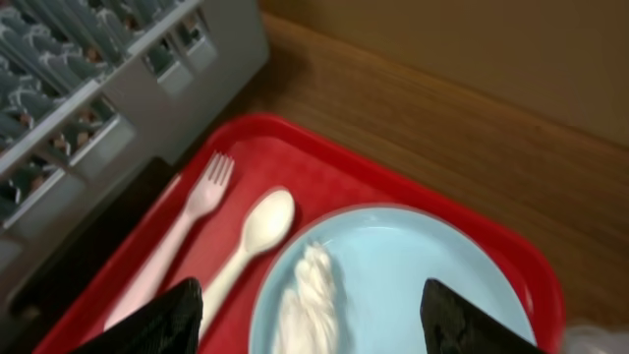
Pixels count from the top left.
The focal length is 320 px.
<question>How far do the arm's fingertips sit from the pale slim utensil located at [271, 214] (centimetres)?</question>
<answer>That's about 16.2 centimetres.</answer>
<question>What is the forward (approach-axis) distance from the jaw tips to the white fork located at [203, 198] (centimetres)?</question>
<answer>Around 15.9 centimetres to go.</answer>
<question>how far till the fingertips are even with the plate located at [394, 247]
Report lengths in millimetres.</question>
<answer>129 millimetres or so.</answer>
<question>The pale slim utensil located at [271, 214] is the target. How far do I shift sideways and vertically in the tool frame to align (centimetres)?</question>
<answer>The gripper should go 3.2 centimetres to the left and 6.2 centimetres down.</answer>
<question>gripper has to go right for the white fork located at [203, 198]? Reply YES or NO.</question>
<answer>NO.</answer>
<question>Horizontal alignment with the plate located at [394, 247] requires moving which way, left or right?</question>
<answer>I'm going with right.</answer>
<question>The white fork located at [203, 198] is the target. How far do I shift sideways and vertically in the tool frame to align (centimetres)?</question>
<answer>The sideways and vertical offset from the gripper's axis to the white fork located at [203, 198] is 9.0 centimetres to the left and 5.4 centimetres down.</answer>
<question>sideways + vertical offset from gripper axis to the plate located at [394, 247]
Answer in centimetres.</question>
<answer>The sideways and vertical offset from the gripper's axis to the plate located at [394, 247] is 6.3 centimetres to the right and 8.0 centimetres down.</answer>
